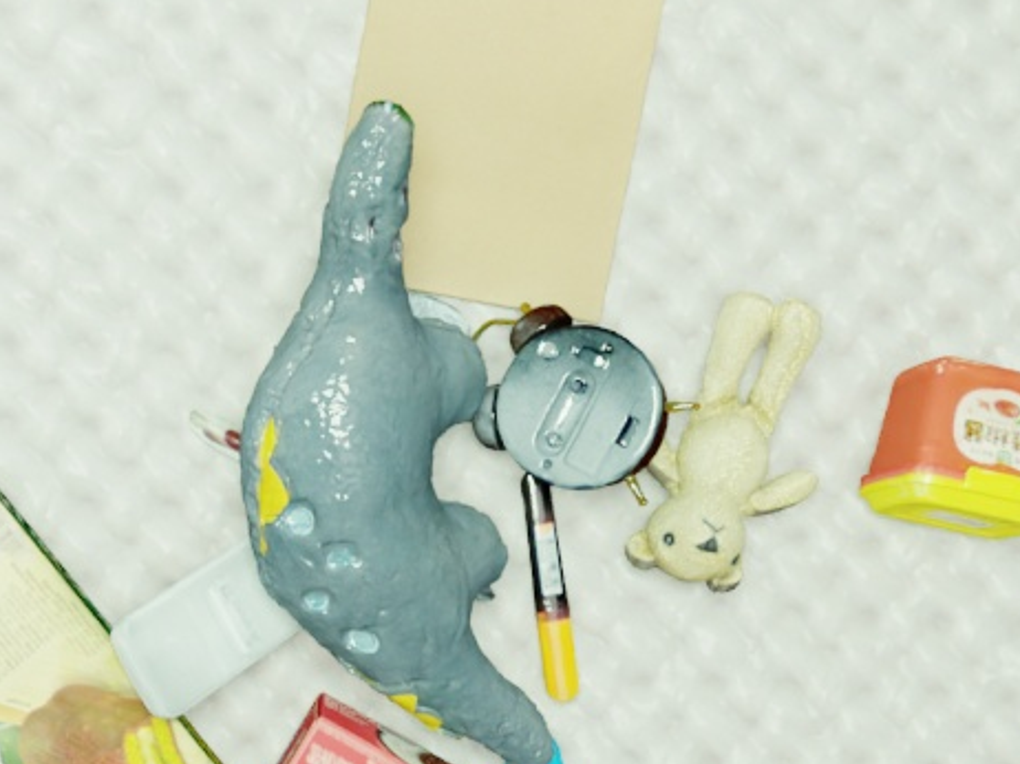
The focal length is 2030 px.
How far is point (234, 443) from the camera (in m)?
1.040
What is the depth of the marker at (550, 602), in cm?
106.8
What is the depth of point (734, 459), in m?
1.006
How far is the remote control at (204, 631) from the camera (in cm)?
101.9
